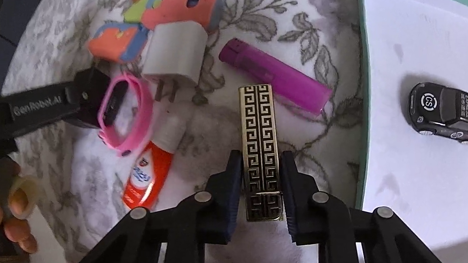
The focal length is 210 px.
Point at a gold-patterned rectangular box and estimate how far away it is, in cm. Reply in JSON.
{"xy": [261, 174], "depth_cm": 11.2}
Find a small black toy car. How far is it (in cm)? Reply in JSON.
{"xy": [443, 105], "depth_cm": 9.7}
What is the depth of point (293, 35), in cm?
15.4
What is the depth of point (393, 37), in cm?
13.8
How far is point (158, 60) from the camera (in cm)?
13.7
